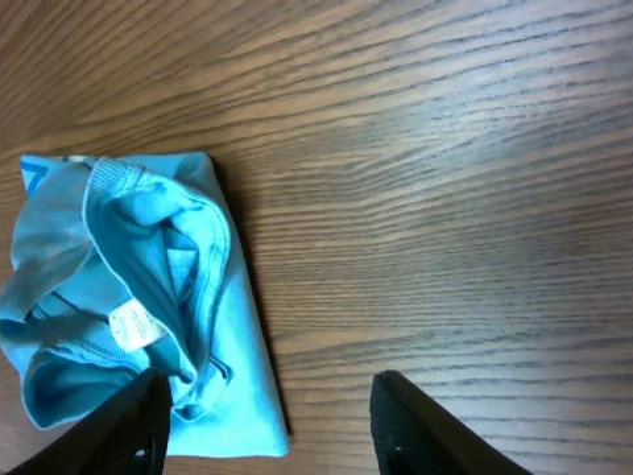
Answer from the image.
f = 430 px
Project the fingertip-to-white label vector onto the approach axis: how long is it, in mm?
125 mm
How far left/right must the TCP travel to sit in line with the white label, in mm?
left: 75 mm
